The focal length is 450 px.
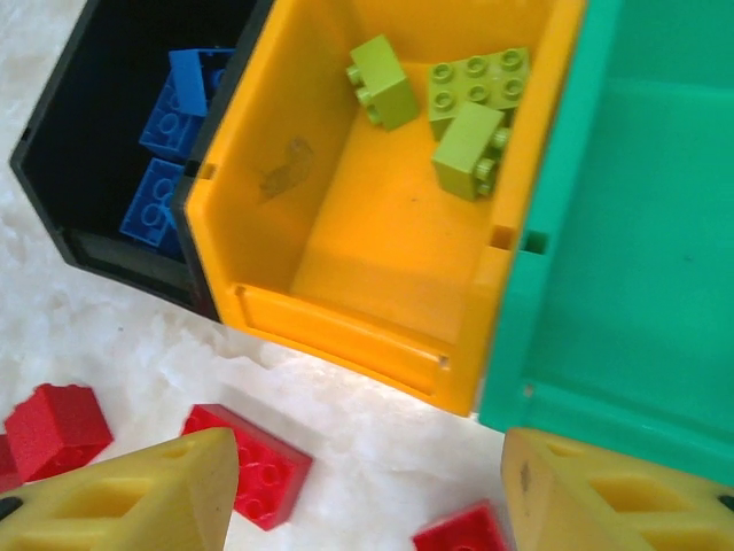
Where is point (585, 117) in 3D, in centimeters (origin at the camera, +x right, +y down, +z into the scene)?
(6.5, -4.9, 13.4)

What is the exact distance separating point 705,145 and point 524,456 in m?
0.185

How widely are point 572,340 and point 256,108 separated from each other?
162 millimetres

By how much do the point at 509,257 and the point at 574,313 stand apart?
7.8cm

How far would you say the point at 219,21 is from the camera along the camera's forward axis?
0.275 m

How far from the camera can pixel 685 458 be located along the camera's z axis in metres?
0.137

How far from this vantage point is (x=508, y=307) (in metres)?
0.130

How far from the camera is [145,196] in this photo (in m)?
0.262

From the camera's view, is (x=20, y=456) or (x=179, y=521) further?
(x=20, y=456)

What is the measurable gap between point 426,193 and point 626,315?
10.6 cm

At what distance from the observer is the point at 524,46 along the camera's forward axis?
0.206 meters

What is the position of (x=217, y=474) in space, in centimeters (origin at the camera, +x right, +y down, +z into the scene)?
(-2.8, 3.6, 8.3)

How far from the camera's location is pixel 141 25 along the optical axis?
25.3cm

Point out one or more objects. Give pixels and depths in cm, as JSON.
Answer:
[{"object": "orange-yellow bin", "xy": [345, 323], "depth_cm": 17.9}, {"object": "sorted lime-green bricks", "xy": [470, 115], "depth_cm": 19.6}, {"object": "green bin", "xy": [619, 230], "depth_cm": 19.4}]

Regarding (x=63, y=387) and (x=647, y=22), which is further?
(x=63, y=387)

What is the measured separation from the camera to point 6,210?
33.8 centimetres

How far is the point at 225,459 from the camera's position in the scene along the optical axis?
3.41 inches

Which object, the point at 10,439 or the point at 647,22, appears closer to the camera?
the point at 647,22
